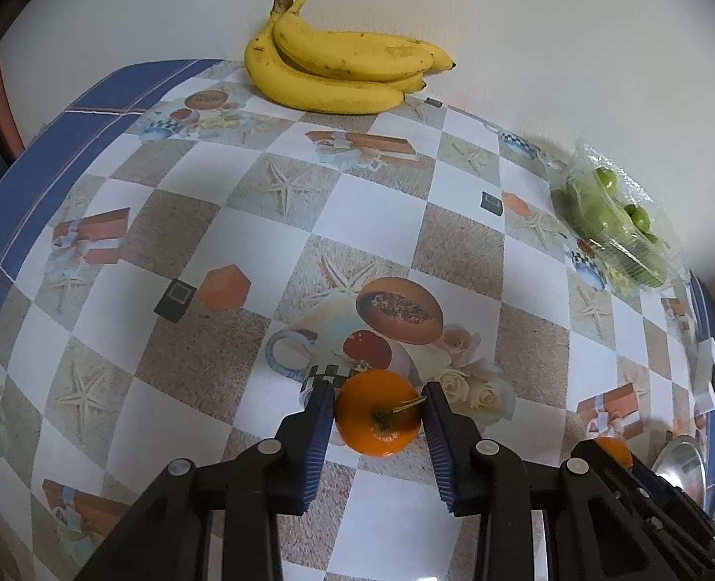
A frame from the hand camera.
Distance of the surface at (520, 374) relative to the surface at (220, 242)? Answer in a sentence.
I get 20.8 centimetres.

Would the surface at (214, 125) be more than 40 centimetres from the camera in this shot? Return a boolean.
False

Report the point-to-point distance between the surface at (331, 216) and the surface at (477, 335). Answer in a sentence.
The distance is about 12.2 centimetres.

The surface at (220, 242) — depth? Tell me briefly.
Looks like 18.0 centimetres.

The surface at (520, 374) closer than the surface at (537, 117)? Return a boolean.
True

